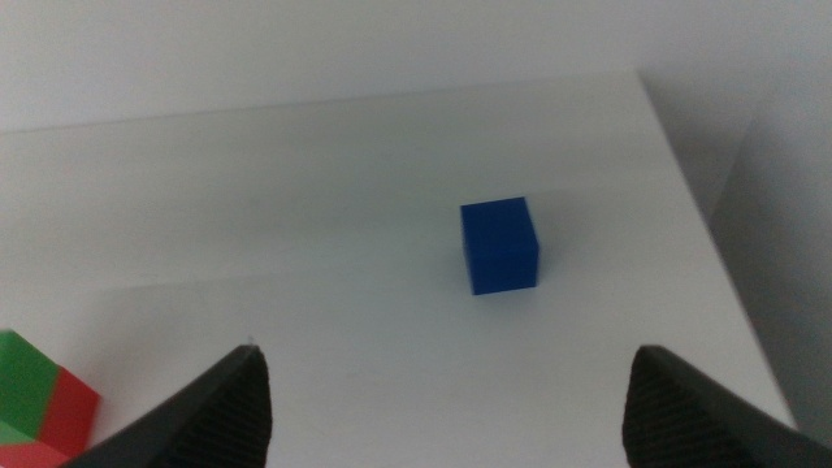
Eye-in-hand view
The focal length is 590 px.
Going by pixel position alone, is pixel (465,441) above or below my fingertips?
below
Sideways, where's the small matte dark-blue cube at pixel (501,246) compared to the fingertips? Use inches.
2.0 in right
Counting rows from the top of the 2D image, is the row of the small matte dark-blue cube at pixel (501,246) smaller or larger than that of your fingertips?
smaller
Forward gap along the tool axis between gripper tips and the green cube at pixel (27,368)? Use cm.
20.0 cm
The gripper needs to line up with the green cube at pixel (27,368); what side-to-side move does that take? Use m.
0.239 m left
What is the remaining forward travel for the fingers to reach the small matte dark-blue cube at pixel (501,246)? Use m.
0.283 m
